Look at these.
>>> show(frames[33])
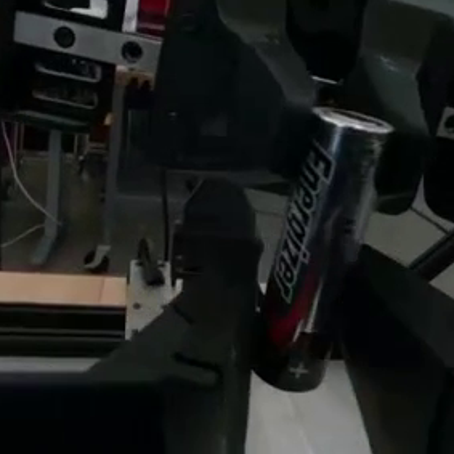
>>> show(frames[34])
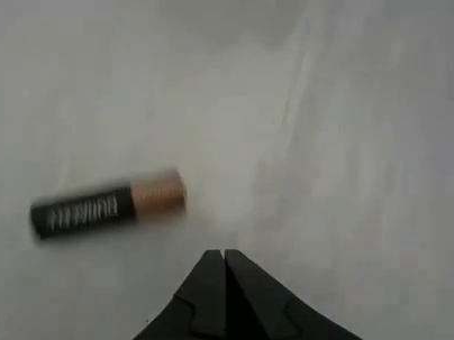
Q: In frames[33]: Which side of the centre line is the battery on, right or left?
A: right
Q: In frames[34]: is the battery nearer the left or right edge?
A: left
